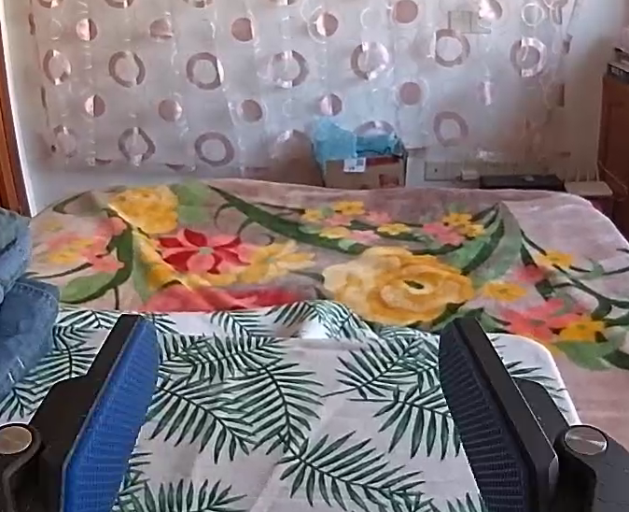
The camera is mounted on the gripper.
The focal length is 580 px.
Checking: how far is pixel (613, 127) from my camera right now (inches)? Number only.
74.2

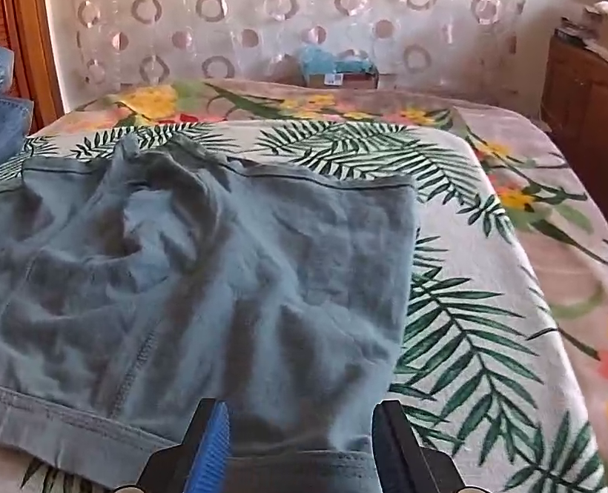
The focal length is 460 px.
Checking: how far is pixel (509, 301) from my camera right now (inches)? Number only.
9.3

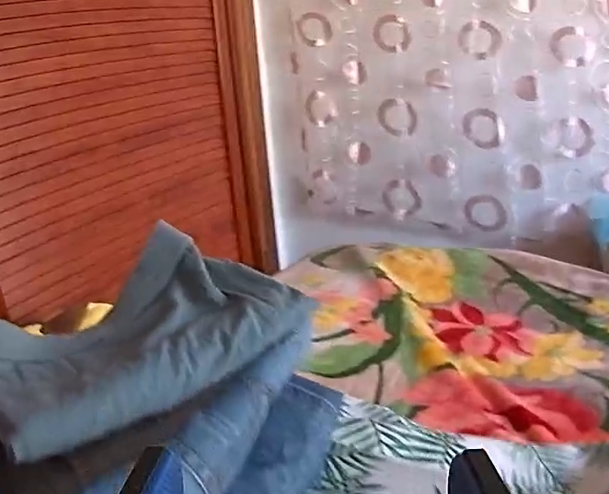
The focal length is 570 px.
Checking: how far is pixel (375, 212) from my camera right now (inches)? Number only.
85.4

